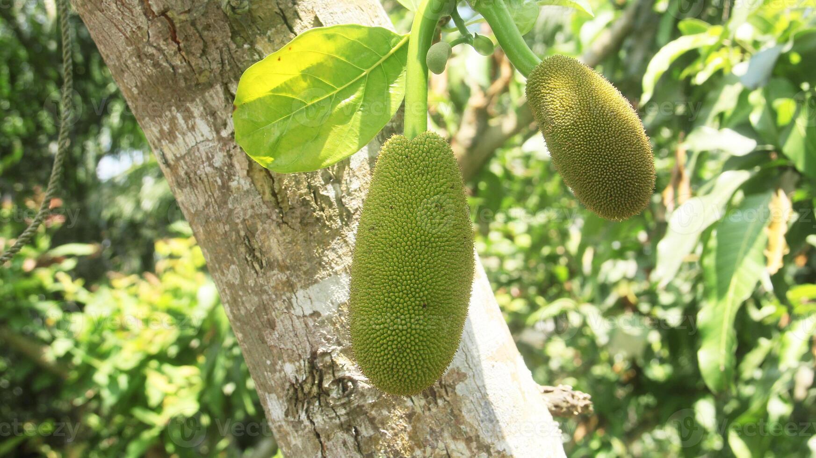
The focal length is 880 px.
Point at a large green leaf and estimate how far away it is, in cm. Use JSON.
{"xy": [729, 285], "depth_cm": 110.3}
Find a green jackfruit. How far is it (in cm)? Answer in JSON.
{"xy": [410, 267], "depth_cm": 65.5}
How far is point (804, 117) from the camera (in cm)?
112.9
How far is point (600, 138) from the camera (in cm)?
69.3
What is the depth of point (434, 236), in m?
0.66
